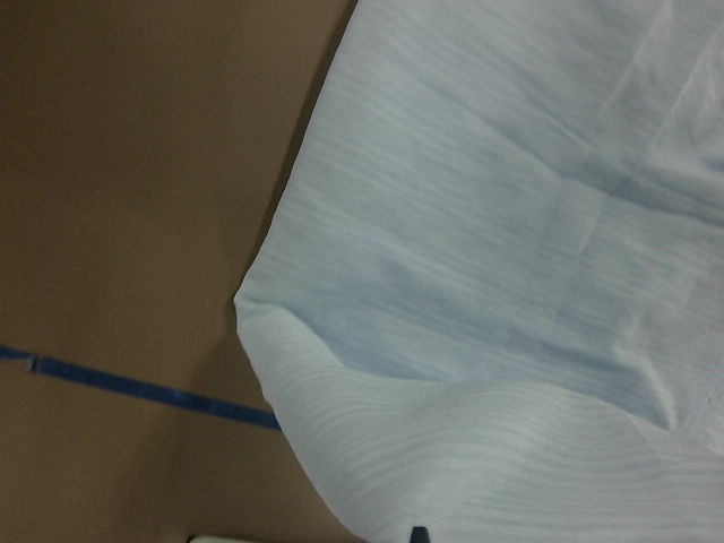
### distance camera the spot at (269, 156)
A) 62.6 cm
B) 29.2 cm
B

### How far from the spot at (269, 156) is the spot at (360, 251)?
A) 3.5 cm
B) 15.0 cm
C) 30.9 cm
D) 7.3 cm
D

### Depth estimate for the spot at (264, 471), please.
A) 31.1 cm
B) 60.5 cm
A

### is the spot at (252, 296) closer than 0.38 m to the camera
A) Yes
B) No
A

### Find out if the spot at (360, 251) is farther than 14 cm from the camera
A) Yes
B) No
A

